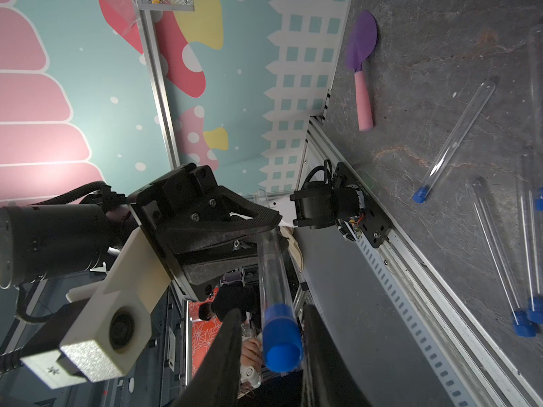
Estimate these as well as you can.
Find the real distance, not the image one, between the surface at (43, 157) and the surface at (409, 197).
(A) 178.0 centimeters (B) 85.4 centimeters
(B) 85.4 centimeters
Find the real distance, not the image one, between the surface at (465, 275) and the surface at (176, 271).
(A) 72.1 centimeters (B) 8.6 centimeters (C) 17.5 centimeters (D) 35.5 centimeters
(D) 35.5 centimeters
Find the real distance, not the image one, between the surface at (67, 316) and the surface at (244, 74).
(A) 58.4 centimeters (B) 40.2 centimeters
(A) 58.4 centimeters
